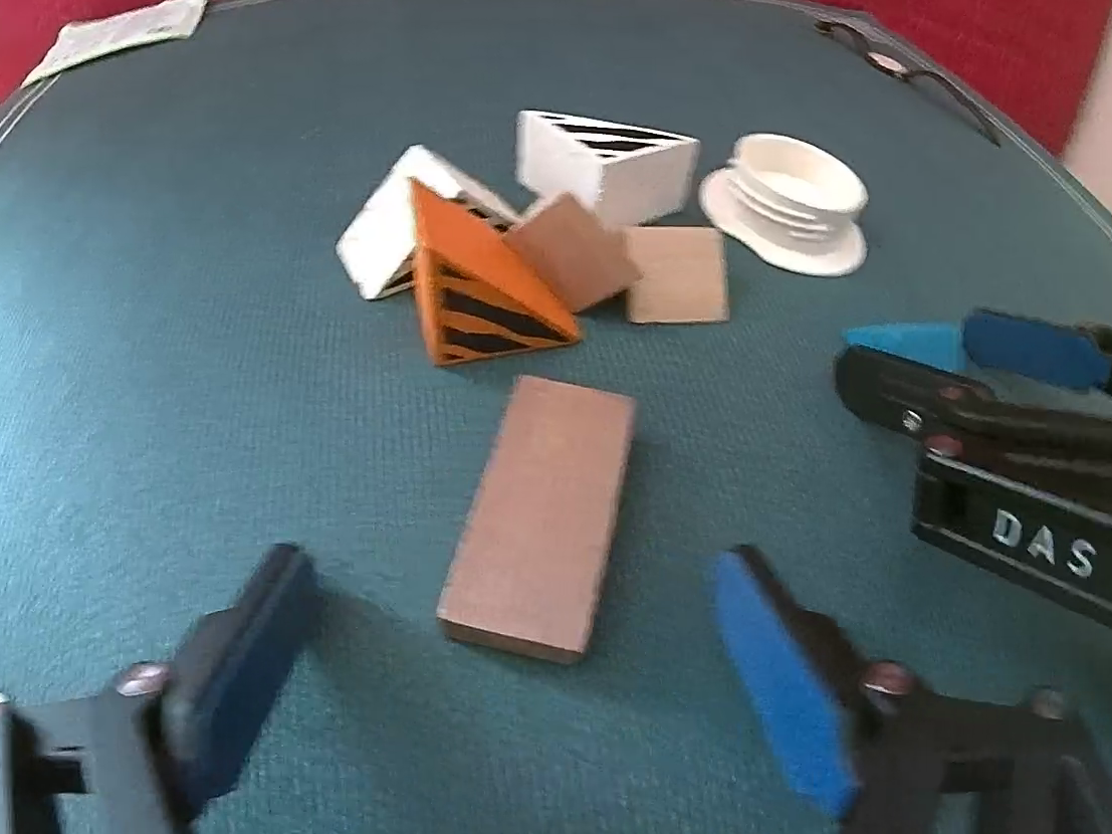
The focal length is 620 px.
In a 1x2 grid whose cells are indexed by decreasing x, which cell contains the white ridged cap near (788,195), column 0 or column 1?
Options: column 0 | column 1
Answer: column 0
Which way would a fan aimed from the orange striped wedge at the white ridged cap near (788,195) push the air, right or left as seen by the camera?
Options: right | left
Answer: right
